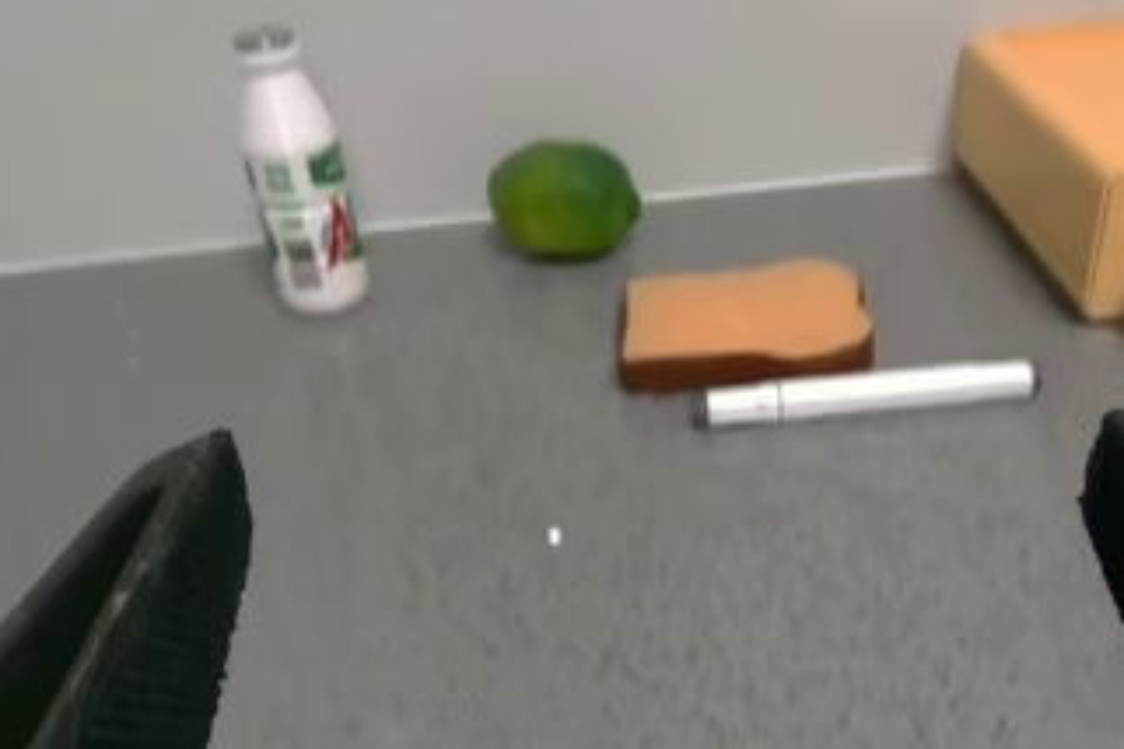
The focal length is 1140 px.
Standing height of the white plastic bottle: 136 millimeters
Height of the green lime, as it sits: 56 millimeters
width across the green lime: 84 millimeters
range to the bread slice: 529 millimeters
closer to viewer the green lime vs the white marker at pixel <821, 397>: the white marker
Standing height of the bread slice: 23 millimeters
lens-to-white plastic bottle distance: 563 millimeters
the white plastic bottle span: 144 millimeters
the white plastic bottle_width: 46 millimeters
